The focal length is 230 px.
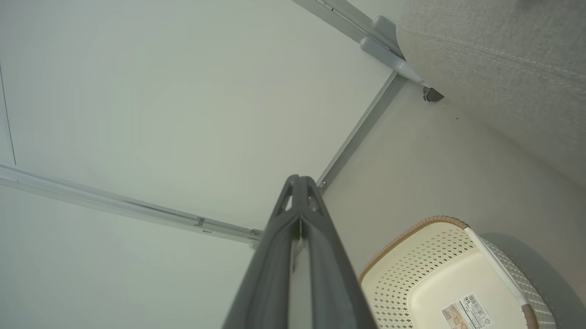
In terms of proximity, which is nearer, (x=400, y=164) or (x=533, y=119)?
(x=533, y=119)

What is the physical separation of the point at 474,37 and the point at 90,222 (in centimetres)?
115.1

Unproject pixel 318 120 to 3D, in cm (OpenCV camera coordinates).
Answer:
(10.1, -16.4, 85.2)

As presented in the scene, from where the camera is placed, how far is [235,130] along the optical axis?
2.765 feet

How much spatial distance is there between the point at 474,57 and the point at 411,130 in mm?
510

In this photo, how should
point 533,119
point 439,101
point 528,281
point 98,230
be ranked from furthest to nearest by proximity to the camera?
point 98,230, point 439,101, point 528,281, point 533,119

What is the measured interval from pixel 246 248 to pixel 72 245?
24.20 inches

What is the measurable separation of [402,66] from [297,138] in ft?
1.417

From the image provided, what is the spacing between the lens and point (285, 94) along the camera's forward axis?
0.789m

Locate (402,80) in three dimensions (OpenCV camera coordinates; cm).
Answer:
(39.7, -30.3, 80.5)

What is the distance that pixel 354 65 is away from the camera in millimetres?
755

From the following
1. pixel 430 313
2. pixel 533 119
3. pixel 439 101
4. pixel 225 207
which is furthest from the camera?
pixel 225 207

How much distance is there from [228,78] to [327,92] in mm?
342

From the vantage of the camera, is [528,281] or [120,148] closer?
[528,281]

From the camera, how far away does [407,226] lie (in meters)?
0.608

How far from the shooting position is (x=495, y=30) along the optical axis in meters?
0.204

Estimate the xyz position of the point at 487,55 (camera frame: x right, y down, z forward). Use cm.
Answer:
(19.6, -10.9, 21.6)

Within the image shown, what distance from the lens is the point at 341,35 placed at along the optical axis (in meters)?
0.701

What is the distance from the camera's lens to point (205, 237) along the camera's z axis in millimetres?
951

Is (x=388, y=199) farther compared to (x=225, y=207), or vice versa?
(x=225, y=207)

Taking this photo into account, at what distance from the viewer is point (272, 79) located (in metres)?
0.755

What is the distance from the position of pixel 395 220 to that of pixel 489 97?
0.484m

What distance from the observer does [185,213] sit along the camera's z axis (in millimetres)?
1035
